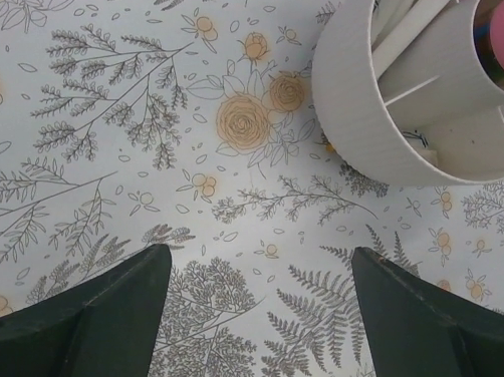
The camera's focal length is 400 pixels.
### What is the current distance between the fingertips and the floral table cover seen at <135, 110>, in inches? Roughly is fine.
6 inches

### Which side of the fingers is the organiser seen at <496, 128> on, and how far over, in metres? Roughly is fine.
0.14 metres right

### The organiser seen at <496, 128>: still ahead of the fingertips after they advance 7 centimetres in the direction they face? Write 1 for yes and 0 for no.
1

